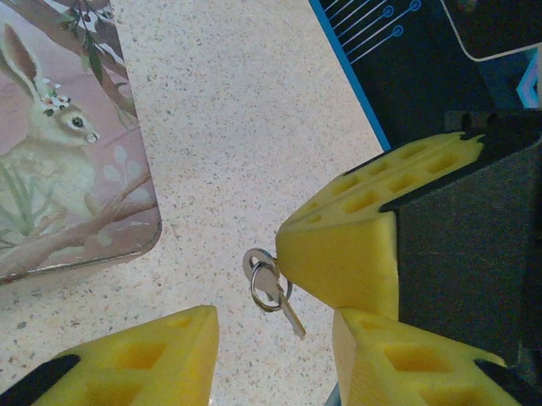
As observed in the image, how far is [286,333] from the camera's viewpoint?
28.8 centimetres

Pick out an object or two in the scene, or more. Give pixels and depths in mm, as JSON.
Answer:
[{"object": "tin", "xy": [69, 169], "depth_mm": 126}, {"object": "key", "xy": [269, 283], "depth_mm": 113}]

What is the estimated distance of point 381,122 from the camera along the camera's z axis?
628 millimetres

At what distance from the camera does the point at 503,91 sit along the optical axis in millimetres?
505

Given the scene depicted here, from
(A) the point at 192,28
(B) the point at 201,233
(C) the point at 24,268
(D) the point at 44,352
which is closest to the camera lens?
(C) the point at 24,268

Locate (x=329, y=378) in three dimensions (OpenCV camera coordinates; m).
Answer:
(0.054, 0.164, 0.305)

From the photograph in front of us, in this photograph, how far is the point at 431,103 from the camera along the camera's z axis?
568 mm

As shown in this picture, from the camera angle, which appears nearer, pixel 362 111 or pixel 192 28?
pixel 192 28

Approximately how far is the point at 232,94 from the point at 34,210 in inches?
10.24

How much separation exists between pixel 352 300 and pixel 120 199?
101 millimetres

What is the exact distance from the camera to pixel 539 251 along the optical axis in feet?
0.264

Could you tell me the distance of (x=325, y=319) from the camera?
12.98 inches

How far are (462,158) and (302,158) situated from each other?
0.312 meters

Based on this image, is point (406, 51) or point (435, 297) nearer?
point (435, 297)

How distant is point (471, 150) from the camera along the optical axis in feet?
0.288

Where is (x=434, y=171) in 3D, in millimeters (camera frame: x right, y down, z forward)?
(45, -9, 91)

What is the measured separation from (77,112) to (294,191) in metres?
0.251

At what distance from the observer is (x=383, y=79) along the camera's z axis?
60.2 cm
